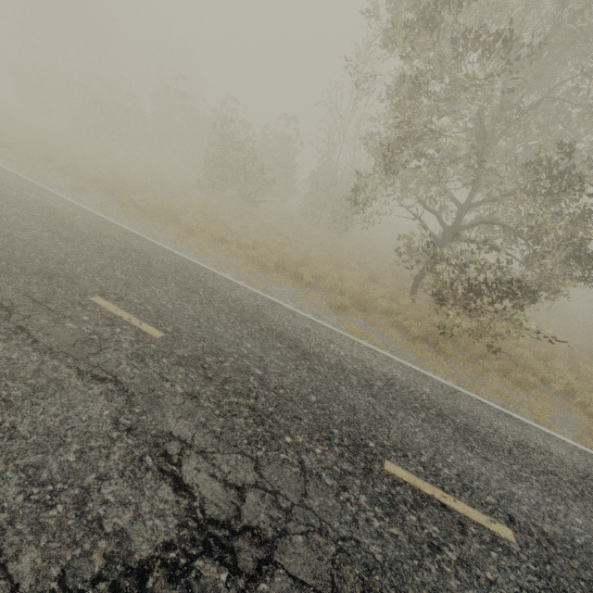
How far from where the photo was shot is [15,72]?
24.5 metres

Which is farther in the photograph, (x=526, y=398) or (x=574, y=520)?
(x=526, y=398)

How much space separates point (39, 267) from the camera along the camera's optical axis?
229 inches

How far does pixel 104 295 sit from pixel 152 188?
1292 centimetres

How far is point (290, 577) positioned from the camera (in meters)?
2.75

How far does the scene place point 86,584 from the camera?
91.6 inches

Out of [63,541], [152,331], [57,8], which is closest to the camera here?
[63,541]

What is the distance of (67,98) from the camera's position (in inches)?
930

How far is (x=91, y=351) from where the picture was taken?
4359 millimetres

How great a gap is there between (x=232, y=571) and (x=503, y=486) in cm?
427

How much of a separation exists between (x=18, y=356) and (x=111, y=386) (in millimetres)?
1284

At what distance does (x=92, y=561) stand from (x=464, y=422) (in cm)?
608

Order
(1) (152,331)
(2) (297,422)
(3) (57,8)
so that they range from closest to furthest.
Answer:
(2) (297,422) → (1) (152,331) → (3) (57,8)

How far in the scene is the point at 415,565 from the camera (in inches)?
125

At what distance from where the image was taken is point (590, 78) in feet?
26.7

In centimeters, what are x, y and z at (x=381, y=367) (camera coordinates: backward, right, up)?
(-677, 194, -162)

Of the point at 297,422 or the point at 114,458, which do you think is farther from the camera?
the point at 297,422

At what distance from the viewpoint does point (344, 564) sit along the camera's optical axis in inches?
117

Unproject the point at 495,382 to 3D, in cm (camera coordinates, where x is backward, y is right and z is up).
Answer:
(-845, 567, -244)

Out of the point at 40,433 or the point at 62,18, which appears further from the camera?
the point at 62,18

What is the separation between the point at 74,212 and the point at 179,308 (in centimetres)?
609
